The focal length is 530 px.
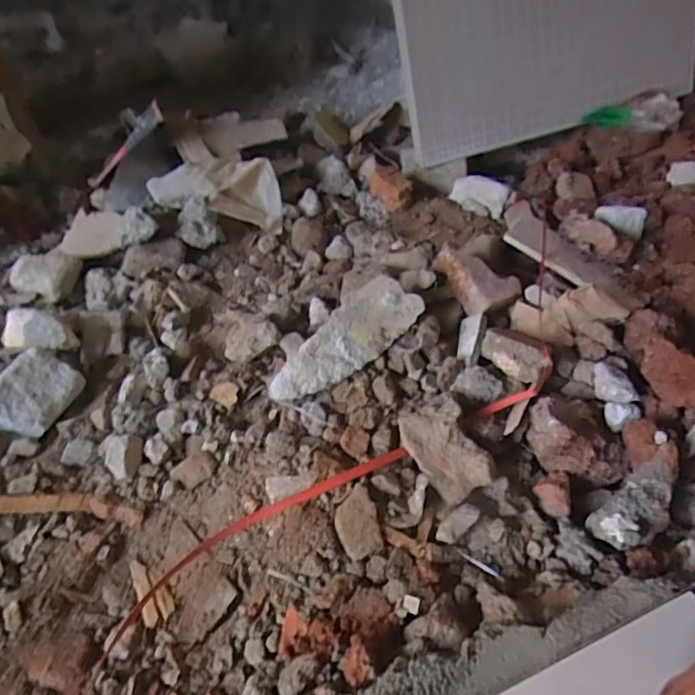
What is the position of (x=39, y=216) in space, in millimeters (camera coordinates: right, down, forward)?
(-541, -231, 928)

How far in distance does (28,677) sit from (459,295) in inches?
22.32

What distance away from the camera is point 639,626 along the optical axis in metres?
0.39

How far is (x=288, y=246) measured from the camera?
799 millimetres

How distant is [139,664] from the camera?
44.2 centimetres

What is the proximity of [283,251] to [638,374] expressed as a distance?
50.0cm

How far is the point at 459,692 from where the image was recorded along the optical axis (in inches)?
14.91

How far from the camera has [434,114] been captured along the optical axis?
0.89 metres

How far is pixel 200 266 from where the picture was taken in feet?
2.47

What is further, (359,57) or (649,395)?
(359,57)

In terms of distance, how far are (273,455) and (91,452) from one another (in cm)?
21.0

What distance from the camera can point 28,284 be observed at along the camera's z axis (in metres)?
0.69

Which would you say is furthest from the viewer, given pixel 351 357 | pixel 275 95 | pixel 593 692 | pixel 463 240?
pixel 275 95

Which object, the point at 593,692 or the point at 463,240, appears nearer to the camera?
the point at 593,692

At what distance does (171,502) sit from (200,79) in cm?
121.6

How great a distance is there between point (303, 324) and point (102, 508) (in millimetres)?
317

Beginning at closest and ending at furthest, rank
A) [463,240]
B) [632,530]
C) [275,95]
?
1. [632,530]
2. [463,240]
3. [275,95]

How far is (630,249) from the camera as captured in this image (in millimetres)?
676

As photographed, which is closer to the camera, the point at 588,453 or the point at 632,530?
the point at 632,530

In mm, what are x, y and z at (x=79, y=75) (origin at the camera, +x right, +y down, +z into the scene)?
(-723, -737, 1420)

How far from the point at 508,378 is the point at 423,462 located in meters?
0.15

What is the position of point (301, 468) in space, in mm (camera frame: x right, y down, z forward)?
(-45, 118, 521)

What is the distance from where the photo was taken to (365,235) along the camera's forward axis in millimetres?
802
